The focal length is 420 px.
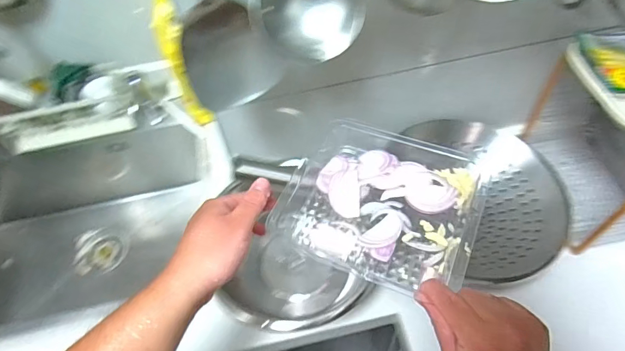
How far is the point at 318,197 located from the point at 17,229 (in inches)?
32.84

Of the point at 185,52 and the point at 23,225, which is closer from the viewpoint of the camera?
the point at 185,52

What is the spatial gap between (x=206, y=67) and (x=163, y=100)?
0.490 m

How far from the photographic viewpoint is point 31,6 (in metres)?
0.704

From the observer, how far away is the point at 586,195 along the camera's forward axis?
683 mm

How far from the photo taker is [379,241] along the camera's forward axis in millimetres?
422

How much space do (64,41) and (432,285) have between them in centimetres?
77.6

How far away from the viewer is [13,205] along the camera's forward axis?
3.261 feet

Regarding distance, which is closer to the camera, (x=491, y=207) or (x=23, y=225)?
(x=491, y=207)

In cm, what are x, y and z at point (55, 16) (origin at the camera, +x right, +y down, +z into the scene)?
(-44.7, -27.7, 73.9)

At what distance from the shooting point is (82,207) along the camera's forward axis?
3.144 feet

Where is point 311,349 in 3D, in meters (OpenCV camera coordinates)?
(-0.002, 0.523, 1.275)

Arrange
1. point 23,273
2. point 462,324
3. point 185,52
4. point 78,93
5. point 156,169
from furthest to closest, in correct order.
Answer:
point 156,169 → point 23,273 → point 78,93 → point 185,52 → point 462,324

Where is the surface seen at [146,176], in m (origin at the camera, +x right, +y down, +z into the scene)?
(-0.422, 0.002, 1.081)

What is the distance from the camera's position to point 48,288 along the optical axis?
872 millimetres

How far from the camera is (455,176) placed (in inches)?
17.69

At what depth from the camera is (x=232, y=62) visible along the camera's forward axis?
385 millimetres

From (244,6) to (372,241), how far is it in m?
0.250

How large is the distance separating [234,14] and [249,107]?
0.200 m

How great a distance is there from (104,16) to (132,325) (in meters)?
0.710

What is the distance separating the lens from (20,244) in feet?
3.030

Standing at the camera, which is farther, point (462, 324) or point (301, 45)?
point (301, 45)

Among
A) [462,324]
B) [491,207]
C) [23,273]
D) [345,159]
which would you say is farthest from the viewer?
[23,273]
